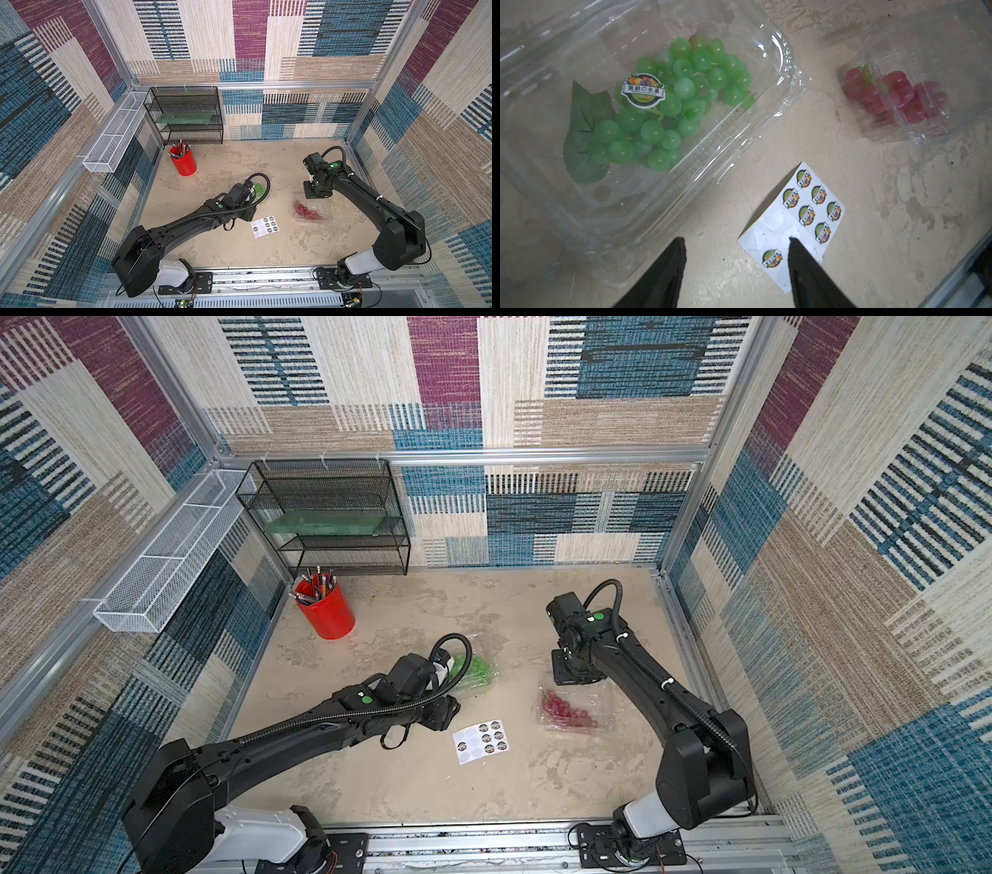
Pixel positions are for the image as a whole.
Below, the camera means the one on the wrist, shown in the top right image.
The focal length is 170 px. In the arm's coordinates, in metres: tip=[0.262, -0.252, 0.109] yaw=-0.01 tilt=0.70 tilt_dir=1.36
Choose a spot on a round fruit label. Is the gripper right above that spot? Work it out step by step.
Round fruit label: pixel (643, 90)
Where the gripper would land: (724, 218)
Gap right in the image ≈ -0.059 m
Gap up in the image ≈ 0.085 m
Image right, in the arm's axes = (cos(yaw), sin(yaw)) = (cos(-0.01), sin(-0.01)) = (1.000, -0.010)
Image up, in the arm's axes = (-sin(yaw), cos(yaw)) = (0.010, 1.000)
Move = gap right × image right + gap up × image up = -0.059 × (1.000, -0.010) + 0.085 × (0.010, 1.000) = (-0.058, 0.086) m
New position = tip + move = (0.262, -0.252) + (-0.058, 0.086) = (0.204, -0.166) m
Distance to move = √((-0.058)² + 0.086²) = 0.104 m
Lined up (within 0.02 m)? 0.104 ≥ 0.02, so no
